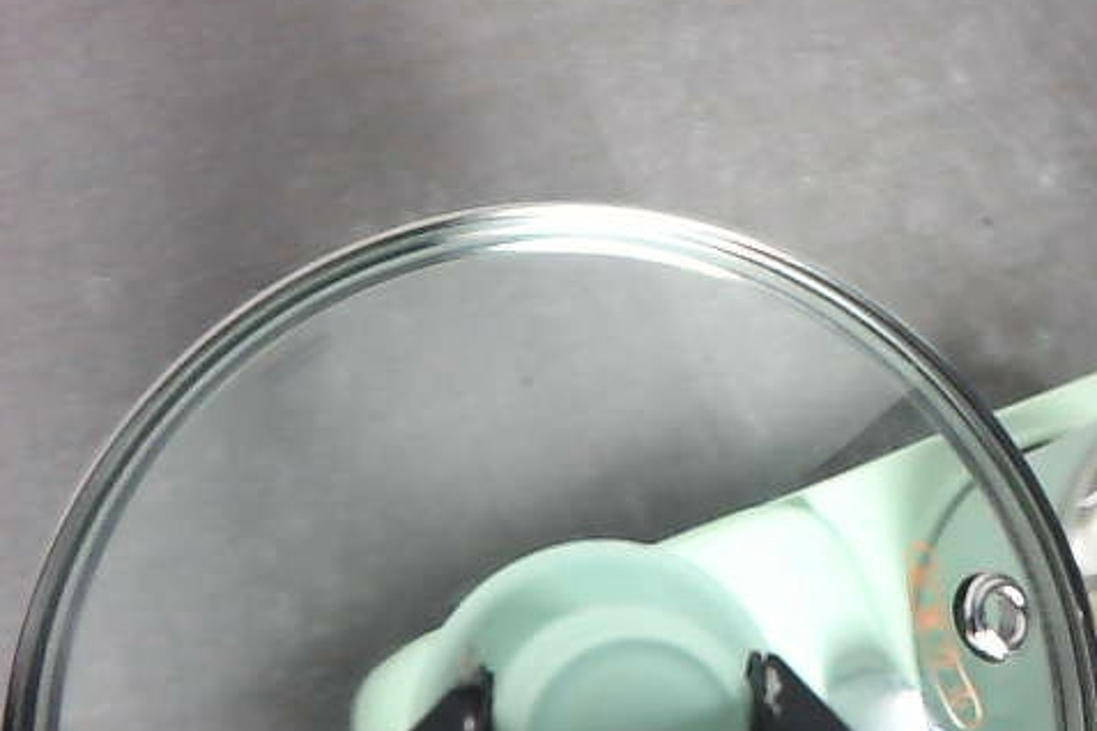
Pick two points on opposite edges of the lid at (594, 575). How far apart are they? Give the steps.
Physical size ≈ 14.8 cm
Opposite edges: (32, 612), (1062, 545)
Size in pixels = √((1062 - 32)² + (612 - 545)²) = 1032 px
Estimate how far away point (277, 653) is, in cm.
38.7
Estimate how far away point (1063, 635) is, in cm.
15.8
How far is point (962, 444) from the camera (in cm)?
16.7
